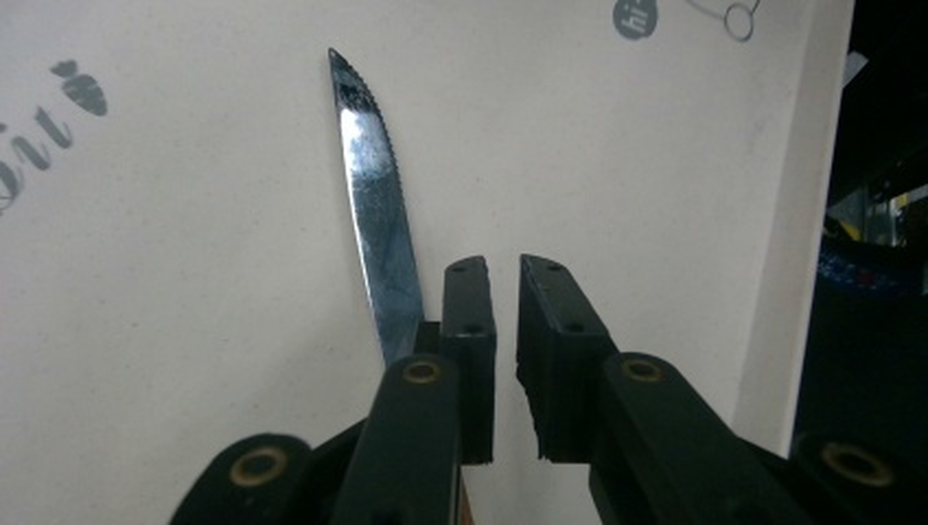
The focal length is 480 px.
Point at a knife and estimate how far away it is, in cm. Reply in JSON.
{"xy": [373, 173], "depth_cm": 14.2}
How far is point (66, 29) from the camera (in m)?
0.14
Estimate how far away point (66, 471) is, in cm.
10.4
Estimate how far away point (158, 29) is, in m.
0.14
